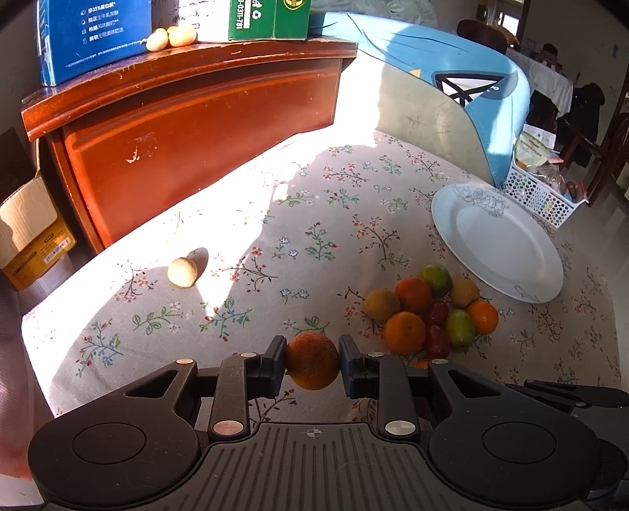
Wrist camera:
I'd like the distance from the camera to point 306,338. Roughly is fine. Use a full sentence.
The depth of point 306,338 is 14cm.
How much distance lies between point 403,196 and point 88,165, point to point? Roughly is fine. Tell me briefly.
Straight-line distance, point 403,196 to point 88,165: 36cm.
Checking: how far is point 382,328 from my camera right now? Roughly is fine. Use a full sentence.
Point 382,328 is at a depth of 23cm.
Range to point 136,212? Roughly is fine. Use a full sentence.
The camera sees point 136,212 at a depth of 28cm.
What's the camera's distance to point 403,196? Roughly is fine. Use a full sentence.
The distance from the camera to point 403,196 is 36cm.
